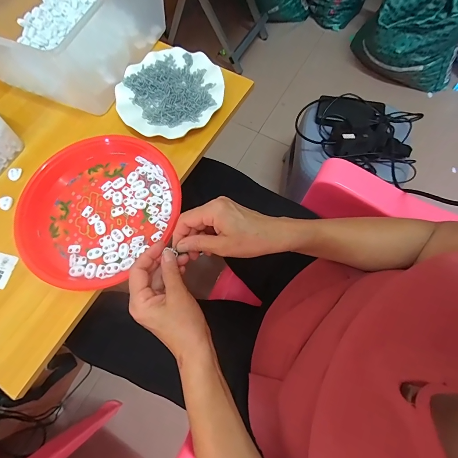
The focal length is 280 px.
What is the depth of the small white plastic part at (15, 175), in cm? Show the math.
Edges: (7, 173), (22, 173)
Real span ≈ 2.4 cm
Span in the image = 22 - 7 = 15 px
Distance = focal length * real span / span in the image = 280 * 2.4 / 15 = 44.8 cm
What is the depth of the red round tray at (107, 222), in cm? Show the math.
Edges: (14, 213), (179, 213)
Real span ≈ 25.2 cm
Span in the image = 179 - 14 = 165 px
Distance = focal length * real span / span in the image = 280 * 25.2 / 165 = 42.8 cm
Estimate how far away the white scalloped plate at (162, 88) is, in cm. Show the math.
Edges: (114, 93), (224, 93)
Real span ≈ 19.3 cm
Span in the image = 224 - 114 = 110 px
Distance = focal length * real span / span in the image = 280 * 19.3 / 110 = 49.1 cm
